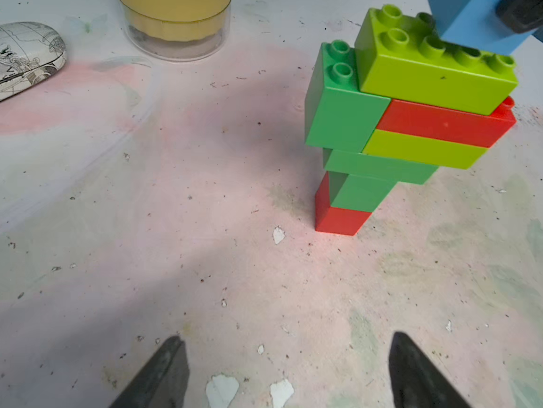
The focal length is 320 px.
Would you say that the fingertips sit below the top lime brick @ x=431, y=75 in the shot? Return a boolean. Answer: True.
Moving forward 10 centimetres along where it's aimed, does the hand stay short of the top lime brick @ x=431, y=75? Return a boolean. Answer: false
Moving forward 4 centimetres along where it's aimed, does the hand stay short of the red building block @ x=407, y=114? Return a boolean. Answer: true
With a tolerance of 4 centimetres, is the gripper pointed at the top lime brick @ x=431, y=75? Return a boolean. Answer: false
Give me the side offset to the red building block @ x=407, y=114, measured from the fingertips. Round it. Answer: Estimate: 0.06 metres to the right.
